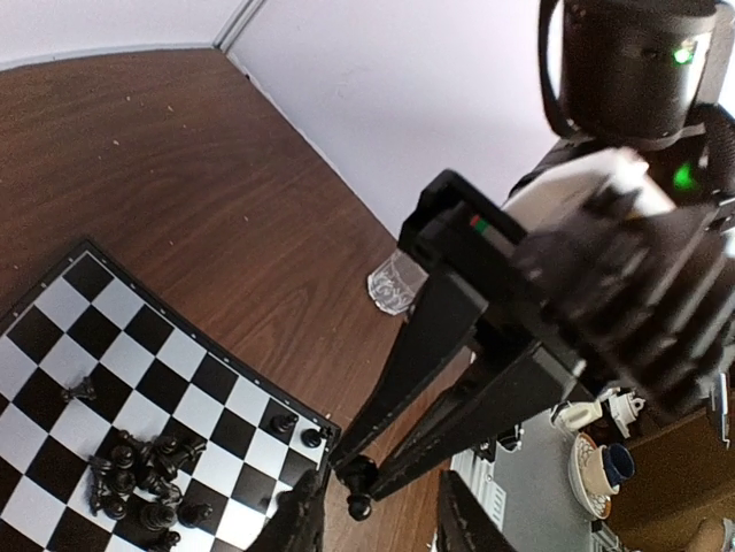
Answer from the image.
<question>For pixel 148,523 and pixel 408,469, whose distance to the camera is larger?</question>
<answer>pixel 148,523</answer>
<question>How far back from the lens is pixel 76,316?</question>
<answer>215 mm</answer>
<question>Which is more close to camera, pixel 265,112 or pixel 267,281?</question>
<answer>pixel 267,281</answer>
